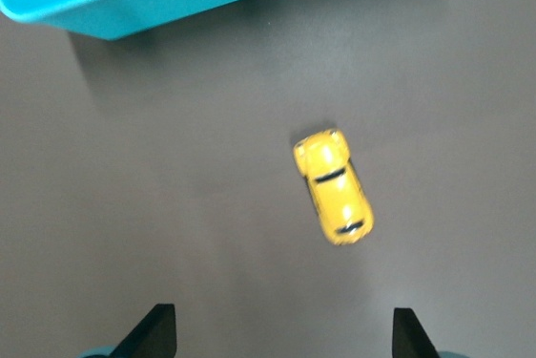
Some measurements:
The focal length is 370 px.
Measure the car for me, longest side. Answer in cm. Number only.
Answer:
10.4
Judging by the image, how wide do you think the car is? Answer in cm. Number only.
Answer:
4.5
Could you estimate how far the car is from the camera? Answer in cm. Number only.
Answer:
32.1
